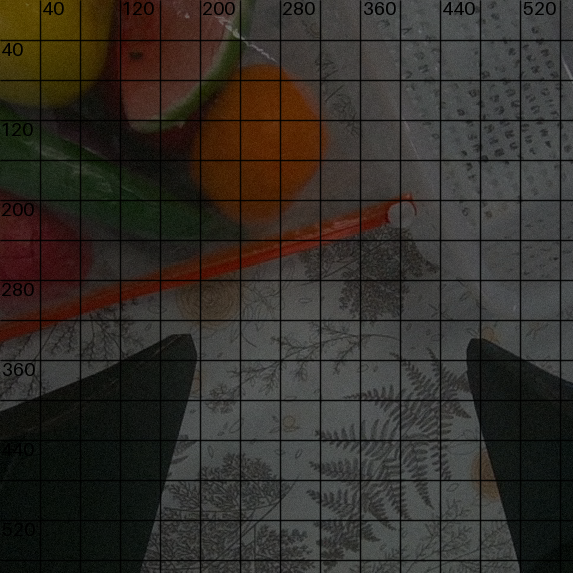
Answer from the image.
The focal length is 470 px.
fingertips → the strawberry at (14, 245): 14.7 centimetres.
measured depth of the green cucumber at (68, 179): 18.8 centimetres.
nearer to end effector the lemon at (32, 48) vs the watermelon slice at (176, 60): The watermelon slice.
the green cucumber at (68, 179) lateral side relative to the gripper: Left.
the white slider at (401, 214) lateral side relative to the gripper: Right.
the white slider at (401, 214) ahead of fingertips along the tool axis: 11.9 centimetres.
